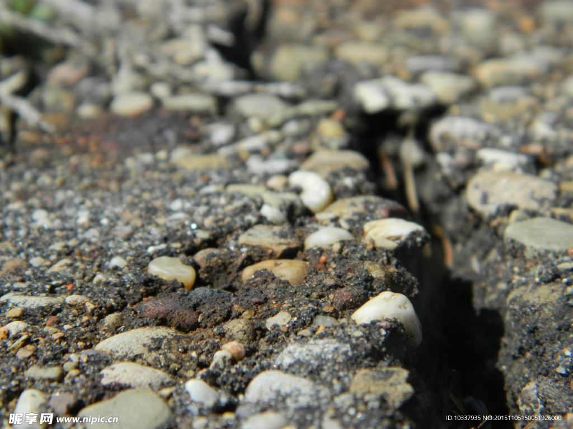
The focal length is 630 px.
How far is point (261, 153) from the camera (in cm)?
18.1
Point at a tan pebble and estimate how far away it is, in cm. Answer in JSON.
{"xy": [280, 270], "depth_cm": 13.8}
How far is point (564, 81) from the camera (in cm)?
20.8
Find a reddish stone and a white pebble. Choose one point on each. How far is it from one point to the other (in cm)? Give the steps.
Reddish stone: at (170, 313), depth ~ 12.9 cm
White pebble: at (391, 311), depth ~ 12.4 cm
Difference in the image plane ~ 4.5 cm
Depth difference = 12.9 - 12.4 = 0.5 cm
Straight-line distance = sqrt(difference in the image plane**2 + depth difference**2) = sqrt(4.5**2 + 0.5**2) = 4.5 cm
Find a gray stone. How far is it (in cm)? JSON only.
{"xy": [508, 191], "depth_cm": 16.6}
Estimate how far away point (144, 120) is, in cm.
19.5
